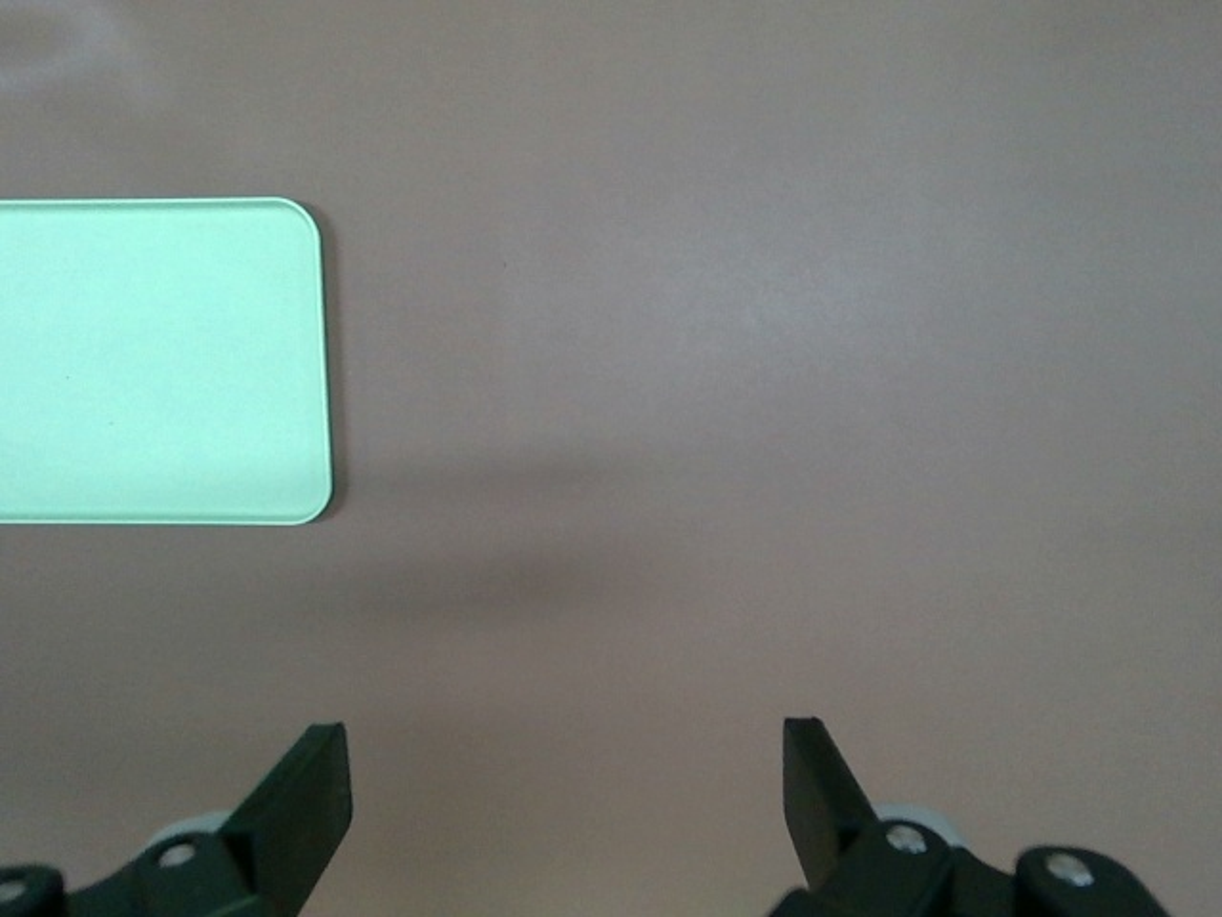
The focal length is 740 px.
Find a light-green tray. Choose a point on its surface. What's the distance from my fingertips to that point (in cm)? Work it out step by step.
Where the fingertips would meet: at (566, 730), depth: about 16.4 cm
Light-green tray: at (163, 339), depth: about 60.9 cm
Forward = object depth - fingertip depth = 60.9 - 16.4 = 44.5 cm
Right of the fingertips: about -36.5 cm
Down from the fingertips: about -16.2 cm
Total distance = sqrt(forward^2 + right^2 + down^2) = sqrt(44.5^2 + (-36.5)^2 + (-16.2)^2) = 59.8 cm
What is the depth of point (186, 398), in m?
0.614
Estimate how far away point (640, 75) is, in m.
0.571
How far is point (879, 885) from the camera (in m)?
0.094
